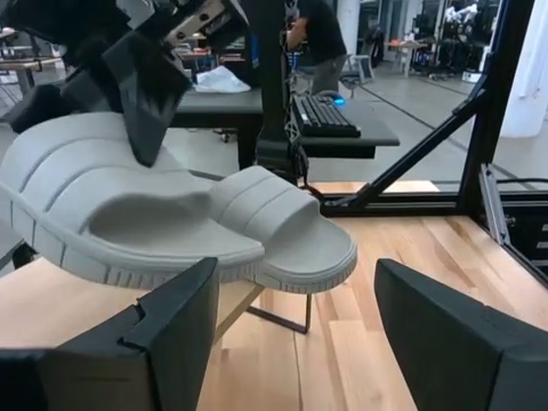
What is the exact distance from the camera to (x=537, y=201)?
728 millimetres

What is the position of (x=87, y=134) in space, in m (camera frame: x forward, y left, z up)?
(0.213, 0.109, 0.042)

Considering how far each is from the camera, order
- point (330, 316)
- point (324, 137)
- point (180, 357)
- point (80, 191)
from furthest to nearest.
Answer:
point (324, 137) > point (330, 316) > point (80, 191) > point (180, 357)

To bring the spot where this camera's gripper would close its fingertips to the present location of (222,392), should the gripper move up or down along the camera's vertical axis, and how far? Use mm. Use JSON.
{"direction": "down", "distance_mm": 173}

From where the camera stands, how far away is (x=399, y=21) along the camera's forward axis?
487.6 cm

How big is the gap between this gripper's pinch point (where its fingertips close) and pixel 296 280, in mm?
167

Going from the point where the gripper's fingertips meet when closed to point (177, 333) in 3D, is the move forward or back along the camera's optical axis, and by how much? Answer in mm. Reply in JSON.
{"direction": "back", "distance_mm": 40}

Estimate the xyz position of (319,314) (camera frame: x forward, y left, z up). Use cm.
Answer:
(48.2, -5.8, -14.2)

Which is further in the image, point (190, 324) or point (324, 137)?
point (324, 137)

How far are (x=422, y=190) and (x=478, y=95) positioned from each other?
0.784ft

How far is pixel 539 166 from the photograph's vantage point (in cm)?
289.2

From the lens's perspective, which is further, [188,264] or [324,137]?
[324,137]

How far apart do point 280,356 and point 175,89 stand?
0.310m

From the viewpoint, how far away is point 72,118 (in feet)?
0.710

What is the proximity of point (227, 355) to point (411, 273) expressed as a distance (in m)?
0.371

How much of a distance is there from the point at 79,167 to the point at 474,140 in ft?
2.201

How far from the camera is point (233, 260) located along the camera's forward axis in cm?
23.7

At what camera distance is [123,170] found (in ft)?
0.684

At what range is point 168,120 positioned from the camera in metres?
0.253

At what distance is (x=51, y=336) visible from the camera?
0.387 m

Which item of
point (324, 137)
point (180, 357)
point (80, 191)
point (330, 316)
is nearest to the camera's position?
point (180, 357)

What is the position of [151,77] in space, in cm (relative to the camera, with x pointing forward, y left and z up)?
(24.2, 8.1, 8.5)

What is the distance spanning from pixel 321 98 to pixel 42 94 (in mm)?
1209

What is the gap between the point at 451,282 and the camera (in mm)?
544

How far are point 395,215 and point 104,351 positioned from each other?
723 mm

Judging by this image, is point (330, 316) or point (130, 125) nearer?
point (130, 125)

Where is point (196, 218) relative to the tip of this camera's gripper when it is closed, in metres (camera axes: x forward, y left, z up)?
(0.134, 0.058, 0.011)
